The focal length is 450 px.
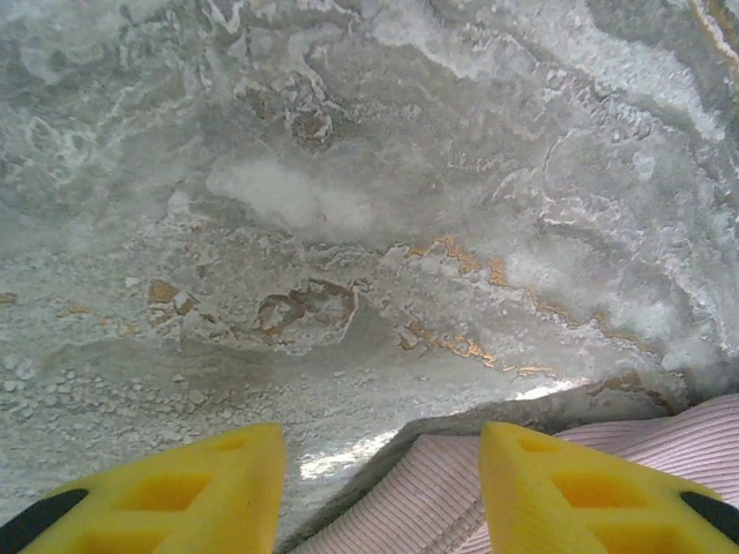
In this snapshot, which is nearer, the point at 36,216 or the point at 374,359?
the point at 36,216

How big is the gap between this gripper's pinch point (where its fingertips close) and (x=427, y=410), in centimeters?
2.2

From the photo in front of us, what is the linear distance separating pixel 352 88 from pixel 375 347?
56mm

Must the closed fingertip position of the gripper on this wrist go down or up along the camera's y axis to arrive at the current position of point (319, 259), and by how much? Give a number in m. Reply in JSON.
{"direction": "up", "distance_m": 0.039}

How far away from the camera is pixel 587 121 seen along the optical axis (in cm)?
10.0

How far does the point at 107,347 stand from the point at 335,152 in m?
0.062

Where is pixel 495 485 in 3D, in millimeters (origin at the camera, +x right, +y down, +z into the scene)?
(22, 38, 82)

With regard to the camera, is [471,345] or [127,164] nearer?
[127,164]

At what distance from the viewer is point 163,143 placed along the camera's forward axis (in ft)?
0.279

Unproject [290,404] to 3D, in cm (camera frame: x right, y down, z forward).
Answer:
(-2.0, 2.9, 10.4)

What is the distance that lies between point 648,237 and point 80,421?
0.138m

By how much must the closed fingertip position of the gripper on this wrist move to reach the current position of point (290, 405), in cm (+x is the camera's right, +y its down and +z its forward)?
(-2.1, -0.5, 1.2)

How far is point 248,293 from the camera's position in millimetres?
96

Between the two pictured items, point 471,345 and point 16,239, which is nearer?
point 16,239

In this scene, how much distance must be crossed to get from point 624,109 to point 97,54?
0.107 metres

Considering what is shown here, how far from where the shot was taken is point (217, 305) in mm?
95

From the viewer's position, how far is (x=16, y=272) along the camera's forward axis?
0.282ft

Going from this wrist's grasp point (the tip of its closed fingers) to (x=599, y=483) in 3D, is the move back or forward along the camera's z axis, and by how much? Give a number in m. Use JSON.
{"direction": "back", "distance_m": 0.024}

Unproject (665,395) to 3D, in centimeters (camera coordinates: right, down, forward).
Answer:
(8.1, 3.3, 12.6)

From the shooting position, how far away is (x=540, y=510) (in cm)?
6.0

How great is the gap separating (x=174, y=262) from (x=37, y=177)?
0.028 meters

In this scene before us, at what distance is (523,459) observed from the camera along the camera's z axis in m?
0.072

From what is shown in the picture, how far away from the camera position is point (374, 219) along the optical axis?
0.097 metres

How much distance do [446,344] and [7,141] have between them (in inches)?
3.78

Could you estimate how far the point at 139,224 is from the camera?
0.289 ft
